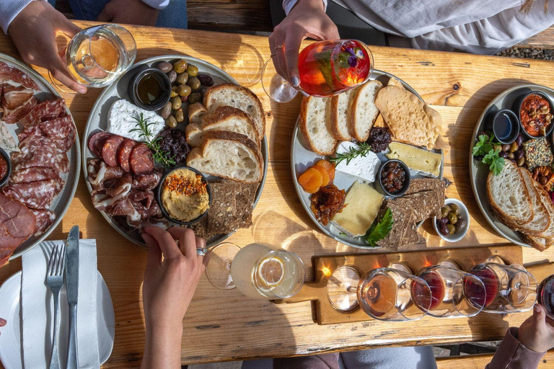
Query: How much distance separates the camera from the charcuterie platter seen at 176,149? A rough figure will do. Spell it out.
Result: eight hundred sixty-two millimetres
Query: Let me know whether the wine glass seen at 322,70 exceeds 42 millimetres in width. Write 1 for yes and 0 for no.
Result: 1
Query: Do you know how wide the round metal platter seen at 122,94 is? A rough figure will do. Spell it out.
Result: two hundred ninety millimetres
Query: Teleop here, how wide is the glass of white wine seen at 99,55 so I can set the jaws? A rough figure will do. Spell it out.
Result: eighty-one millimetres
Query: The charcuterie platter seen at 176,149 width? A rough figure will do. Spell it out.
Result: two hundred ninety-five millimetres
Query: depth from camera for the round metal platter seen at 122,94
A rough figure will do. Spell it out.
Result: eight hundred forty-nine millimetres
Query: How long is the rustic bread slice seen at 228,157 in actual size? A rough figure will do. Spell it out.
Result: one hundred thirteen millimetres
